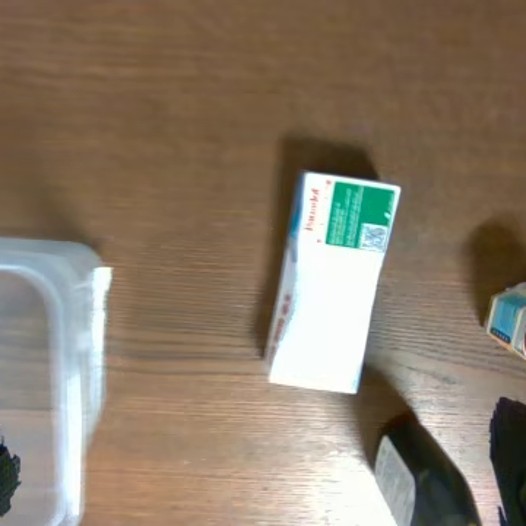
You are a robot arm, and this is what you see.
**Question:** Does the box at pixel (x=342, y=205) have a width larger than 10 cm?
**Answer:** no

**Question:** How far into the scene is the box at pixel (x=342, y=205), counting from the camera? Roughly is fine.
**Answer:** Approximately 25 cm.

**Question:** I'd like the real length of the box at pixel (x=342, y=205), please. Roughly is fine.
**Answer:** I'd guess 12 cm.

